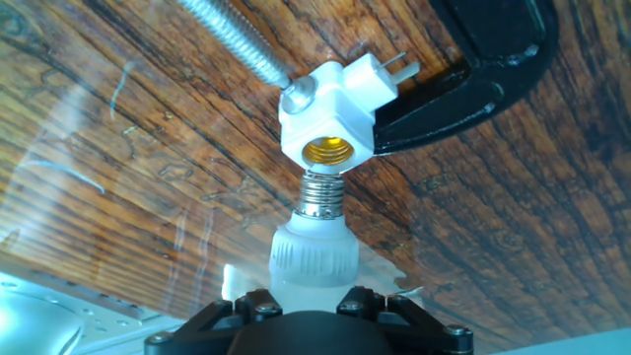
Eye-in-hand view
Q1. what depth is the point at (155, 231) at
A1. Around 401 millimetres.

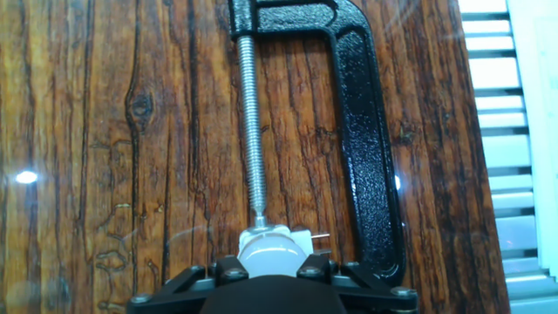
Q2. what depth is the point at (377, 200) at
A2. Around 357 millimetres.

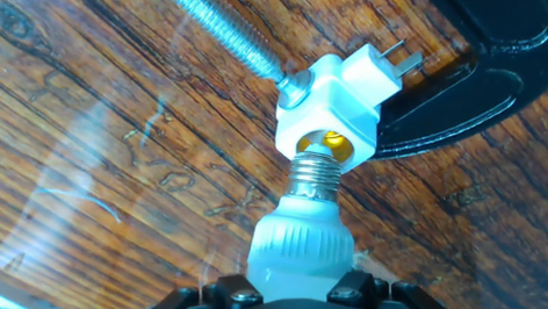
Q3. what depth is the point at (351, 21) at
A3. Around 258 millimetres.

